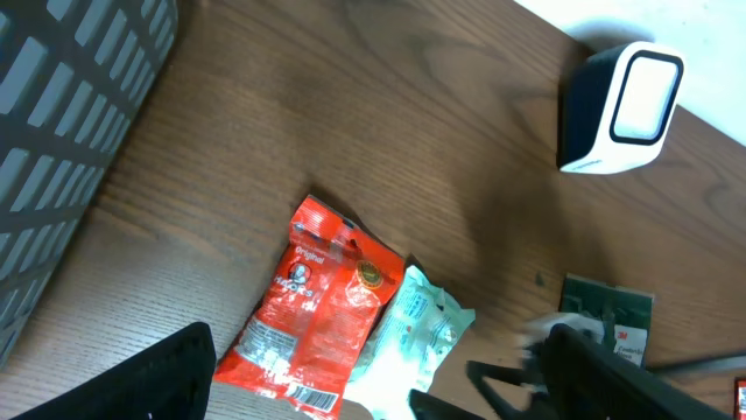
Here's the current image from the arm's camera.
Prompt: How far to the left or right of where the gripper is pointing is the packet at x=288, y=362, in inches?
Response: Left 2.7 inches

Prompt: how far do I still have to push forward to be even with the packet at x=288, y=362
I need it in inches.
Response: Around 5.6 inches

